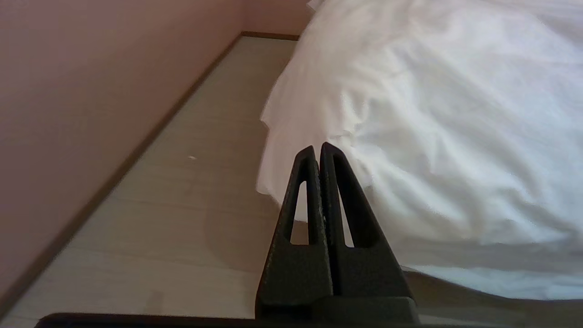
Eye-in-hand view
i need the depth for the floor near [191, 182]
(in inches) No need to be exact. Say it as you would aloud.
forty-one inches
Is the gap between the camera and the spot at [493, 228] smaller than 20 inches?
yes
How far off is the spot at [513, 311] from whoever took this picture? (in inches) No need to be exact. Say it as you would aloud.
twenty-seven inches
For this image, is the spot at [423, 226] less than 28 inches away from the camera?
yes
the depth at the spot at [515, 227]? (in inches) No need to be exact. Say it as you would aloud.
thirteen inches
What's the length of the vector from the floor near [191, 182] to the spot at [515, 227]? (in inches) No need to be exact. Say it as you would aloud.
thirty-seven inches
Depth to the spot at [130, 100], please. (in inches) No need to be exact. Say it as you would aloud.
forty-three inches
